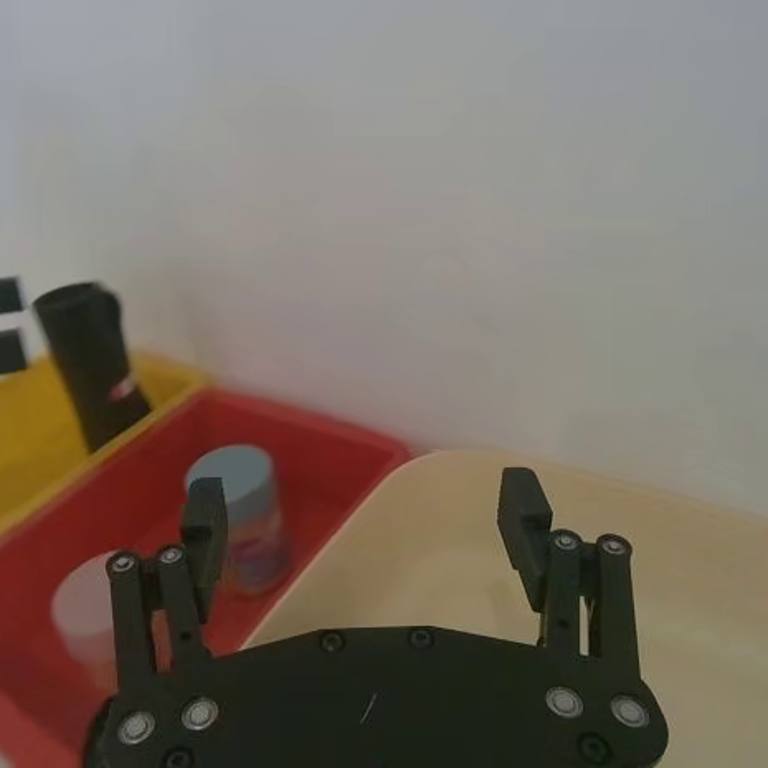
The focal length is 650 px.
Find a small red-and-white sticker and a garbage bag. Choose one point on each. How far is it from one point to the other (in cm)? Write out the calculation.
Small red-and-white sticker: at (123, 390), depth ≈ 44.8 cm
Garbage bag: at (90, 360), depth ≈ 42.5 cm
Gap in the image plane ≈ 2.5 cm
Depth gap = 44.8 − 42.5 = 2.3 cm
Straight-line distance = √(gap in the image plane² + depth gap²) = √(2.5² + 2.3²) = 3.4 cm
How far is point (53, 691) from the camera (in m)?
0.353
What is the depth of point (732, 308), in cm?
27.3
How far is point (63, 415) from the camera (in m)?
0.563
